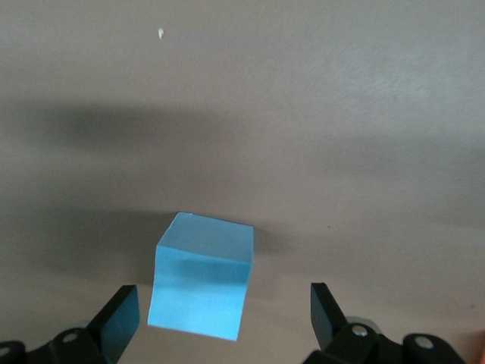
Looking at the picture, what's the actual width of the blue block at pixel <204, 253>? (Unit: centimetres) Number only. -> 5.8
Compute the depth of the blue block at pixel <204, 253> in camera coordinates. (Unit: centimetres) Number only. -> 17.9
